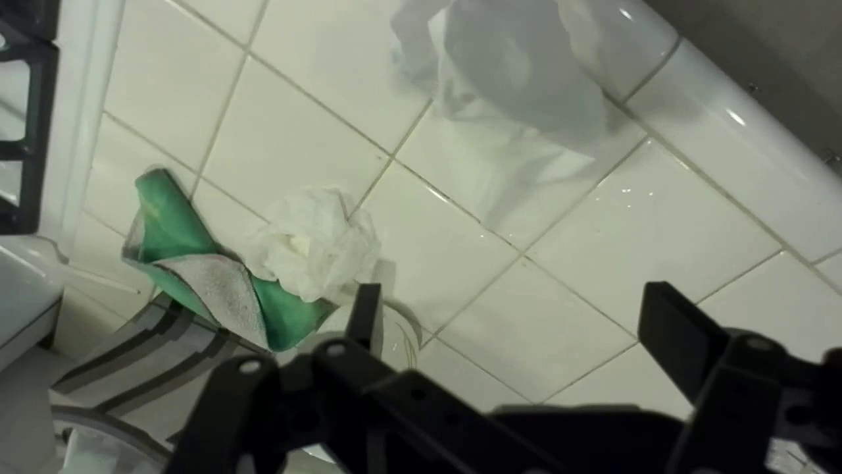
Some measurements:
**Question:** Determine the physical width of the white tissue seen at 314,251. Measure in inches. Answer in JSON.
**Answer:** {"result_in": 3.5}

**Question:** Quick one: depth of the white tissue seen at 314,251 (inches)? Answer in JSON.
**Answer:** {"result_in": 13.9}

